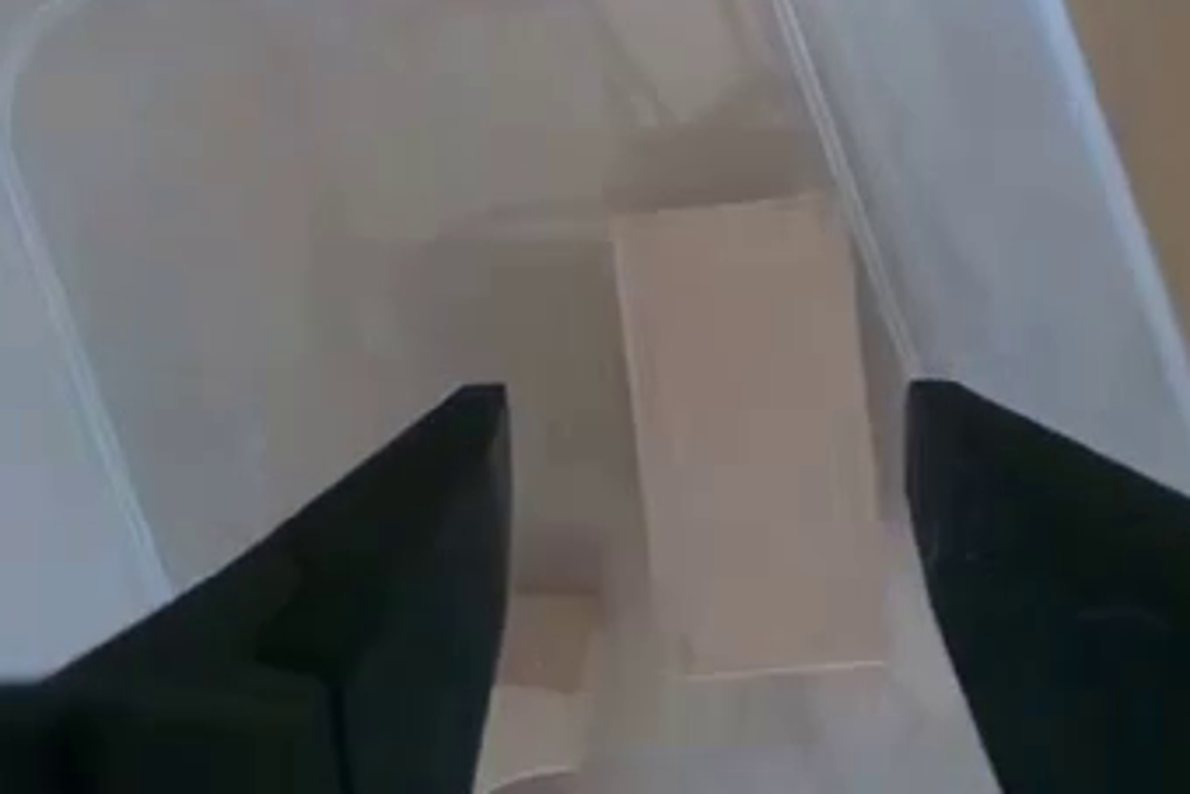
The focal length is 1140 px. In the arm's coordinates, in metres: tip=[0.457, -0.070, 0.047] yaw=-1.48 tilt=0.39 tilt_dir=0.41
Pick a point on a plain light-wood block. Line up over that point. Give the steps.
Plain light-wood block: pixel (750, 449)
Spot straight below the gripper: (718, 393)
Error right in the picture ≈ 0.004 m
Error up in the picture ≈ -0.007 m
Picture right, in the arm's axes = (cos(yaw), sin(yaw)) = (cos(-1.48), sin(-1.48)) = (0.091, -0.996)
Picture up, in the arm's axes = (-sin(yaw), cos(yaw)) = (0.996, 0.091)
Move = error right · picture right + error up · picture up = 0.004 · (0.091, -0.996) + (-0.007) · (0.996, 0.091) = (-0.007, -0.005) m
Target = tip + move = (0.457, -0.070) + (-0.007, -0.005) = (0.450, -0.075) m
Length of the move = √((-0.007)² + (-0.005)²) = 0.009 m
Lined up before moving (within 0.02 m)? 0.009 < 0.02, so yes
